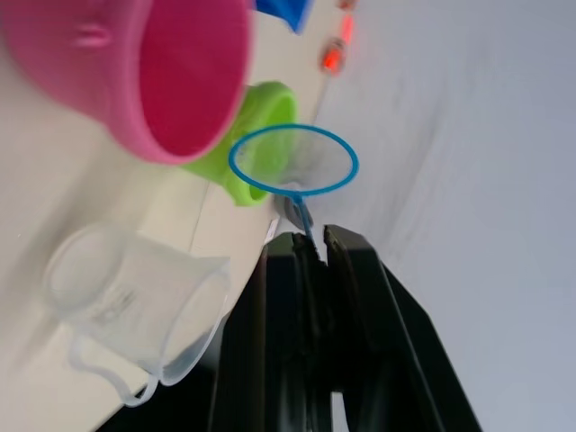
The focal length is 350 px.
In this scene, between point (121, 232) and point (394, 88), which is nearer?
point (121, 232)

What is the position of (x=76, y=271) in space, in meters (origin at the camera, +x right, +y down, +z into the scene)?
(-0.157, 0.044, 0.258)

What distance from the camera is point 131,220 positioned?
1.043ft

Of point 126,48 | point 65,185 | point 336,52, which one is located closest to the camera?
point 126,48

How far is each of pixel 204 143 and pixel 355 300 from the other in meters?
0.180

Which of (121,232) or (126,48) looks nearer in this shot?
(126,48)

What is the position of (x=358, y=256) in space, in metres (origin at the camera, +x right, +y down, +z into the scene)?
(0.014, 0.009, 0.071)

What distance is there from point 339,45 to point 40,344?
24.94 inches

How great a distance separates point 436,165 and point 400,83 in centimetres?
17.2

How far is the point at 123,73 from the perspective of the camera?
140mm

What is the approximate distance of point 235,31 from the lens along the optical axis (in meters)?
0.209

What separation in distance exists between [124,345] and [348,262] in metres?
0.237

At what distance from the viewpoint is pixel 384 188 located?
719mm

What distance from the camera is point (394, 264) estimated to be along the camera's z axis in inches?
28.90

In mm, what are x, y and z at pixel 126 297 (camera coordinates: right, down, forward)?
(-117, 61, 252)

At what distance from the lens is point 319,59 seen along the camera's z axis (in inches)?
23.74

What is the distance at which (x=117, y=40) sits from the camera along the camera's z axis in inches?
5.25

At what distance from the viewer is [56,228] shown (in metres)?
0.250

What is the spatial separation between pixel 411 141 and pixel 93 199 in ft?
1.912

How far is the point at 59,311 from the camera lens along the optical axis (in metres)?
0.255

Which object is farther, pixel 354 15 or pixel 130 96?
pixel 354 15

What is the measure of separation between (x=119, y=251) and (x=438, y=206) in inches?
23.47

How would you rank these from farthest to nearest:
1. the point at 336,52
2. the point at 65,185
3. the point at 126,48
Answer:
the point at 336,52 → the point at 65,185 → the point at 126,48
